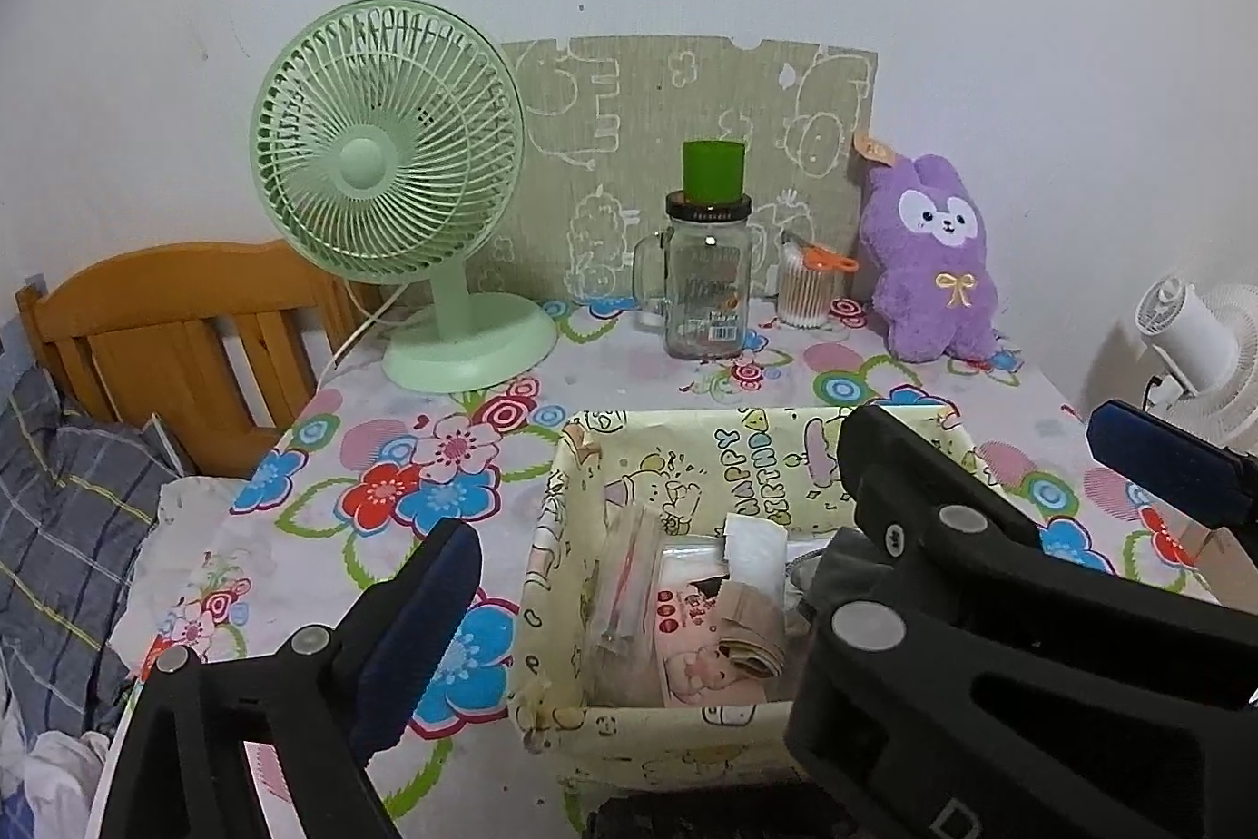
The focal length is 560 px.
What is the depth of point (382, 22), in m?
0.265
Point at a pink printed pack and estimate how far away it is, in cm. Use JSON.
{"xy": [702, 666], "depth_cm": 20.6}
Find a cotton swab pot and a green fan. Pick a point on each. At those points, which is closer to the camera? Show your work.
Cotton swab pot: pixel (806, 289), depth ≈ 53.4 cm
Green fan: pixel (388, 171), depth ≈ 30.7 cm
Comparison: 30.7 < 53.4
Answer: green fan
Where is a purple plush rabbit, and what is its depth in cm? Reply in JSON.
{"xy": [933, 261], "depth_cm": 48.3}
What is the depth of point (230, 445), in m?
0.645
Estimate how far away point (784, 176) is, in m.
0.558
